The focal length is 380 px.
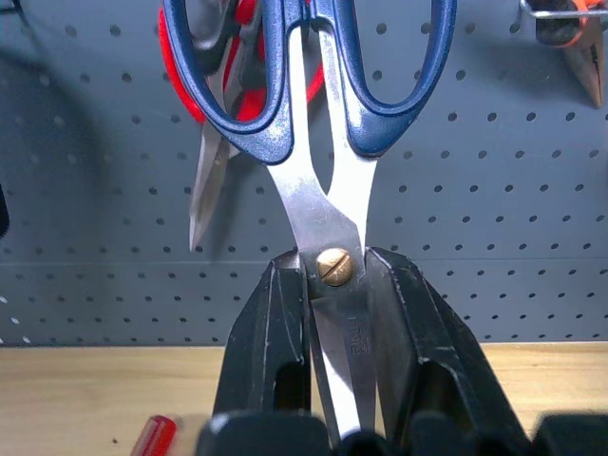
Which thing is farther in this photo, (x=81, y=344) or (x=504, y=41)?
(x=81, y=344)

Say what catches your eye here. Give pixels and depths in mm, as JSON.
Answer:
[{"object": "pivot screw", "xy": [333, 268], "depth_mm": 98}, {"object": "red-handled screwdriver", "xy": [153, 435], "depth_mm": 255}]

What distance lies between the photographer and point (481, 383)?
61 mm

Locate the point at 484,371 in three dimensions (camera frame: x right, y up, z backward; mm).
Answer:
(30, -24, -63)

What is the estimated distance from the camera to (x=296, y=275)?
85mm

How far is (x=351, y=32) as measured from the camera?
95 mm

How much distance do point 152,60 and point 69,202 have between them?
0.129m

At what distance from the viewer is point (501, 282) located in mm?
325

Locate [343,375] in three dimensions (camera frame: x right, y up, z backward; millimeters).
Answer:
(11, -40, -103)

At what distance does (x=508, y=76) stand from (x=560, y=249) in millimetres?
156

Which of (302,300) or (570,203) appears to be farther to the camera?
(570,203)

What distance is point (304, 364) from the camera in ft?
0.214

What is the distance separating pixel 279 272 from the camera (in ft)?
0.283

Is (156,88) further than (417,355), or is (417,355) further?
(156,88)

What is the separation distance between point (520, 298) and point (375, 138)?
310 mm

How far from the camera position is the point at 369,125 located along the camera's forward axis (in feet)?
0.306

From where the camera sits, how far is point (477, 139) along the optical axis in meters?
0.256

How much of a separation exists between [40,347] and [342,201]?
348 mm
